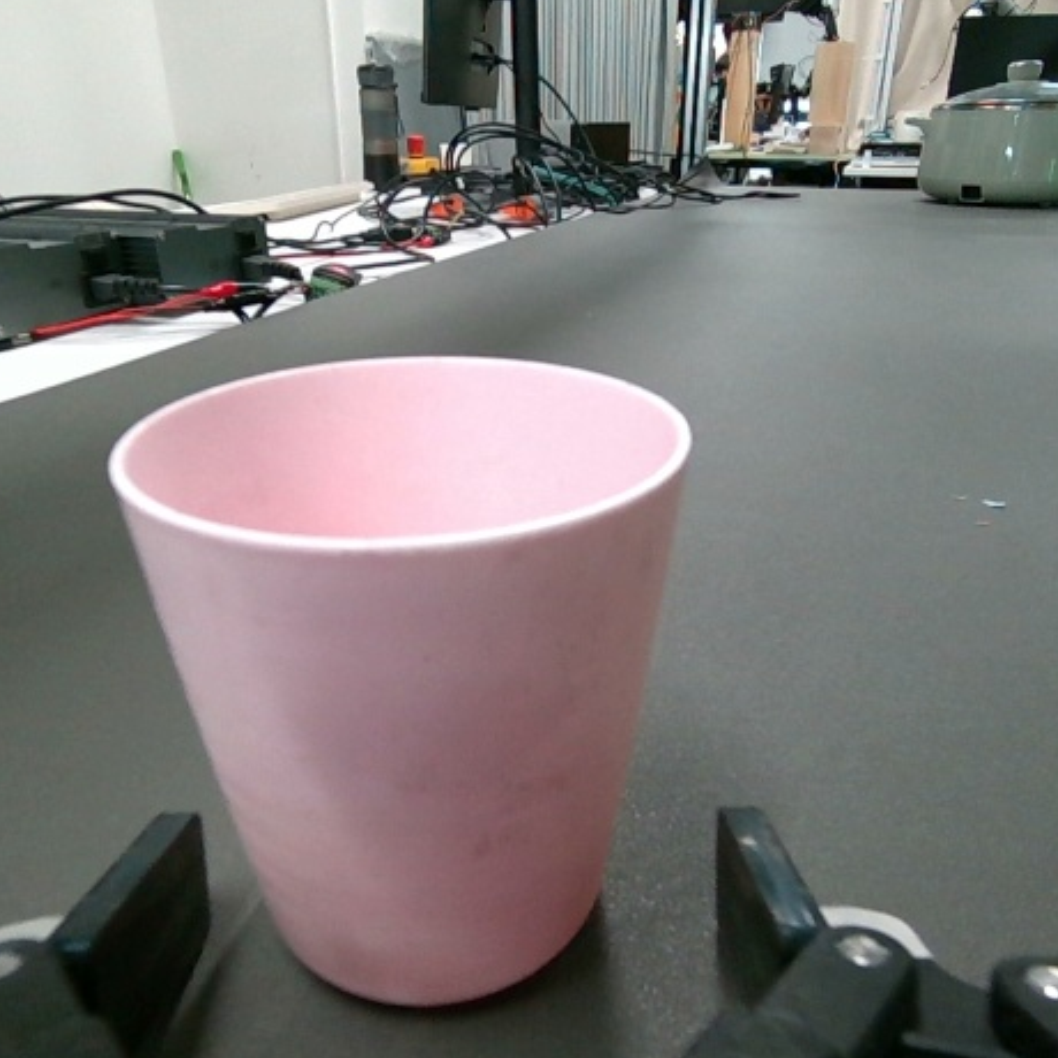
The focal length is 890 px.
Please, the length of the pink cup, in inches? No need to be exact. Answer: The span of the pink cup along its longest direction is 4 inches.
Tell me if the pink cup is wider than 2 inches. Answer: yep
